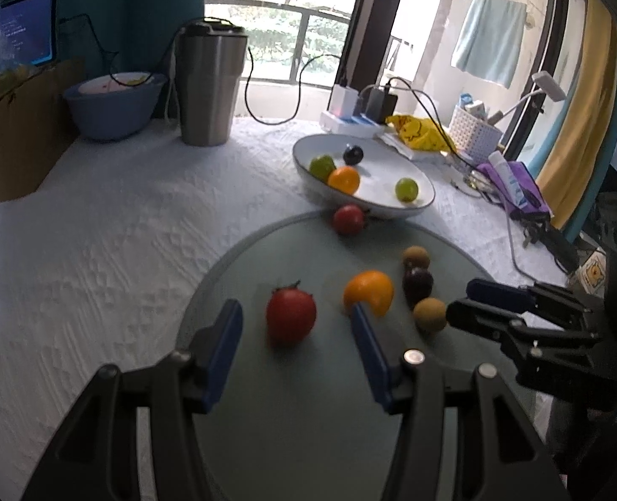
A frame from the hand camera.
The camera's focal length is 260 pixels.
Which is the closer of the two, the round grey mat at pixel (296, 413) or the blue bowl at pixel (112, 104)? the round grey mat
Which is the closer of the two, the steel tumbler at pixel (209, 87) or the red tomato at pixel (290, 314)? the red tomato
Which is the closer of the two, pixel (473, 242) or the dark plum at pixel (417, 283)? the dark plum at pixel (417, 283)
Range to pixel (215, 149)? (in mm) 299 mm
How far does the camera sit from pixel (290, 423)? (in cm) 11.9 cm
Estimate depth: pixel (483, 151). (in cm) 44.4 cm
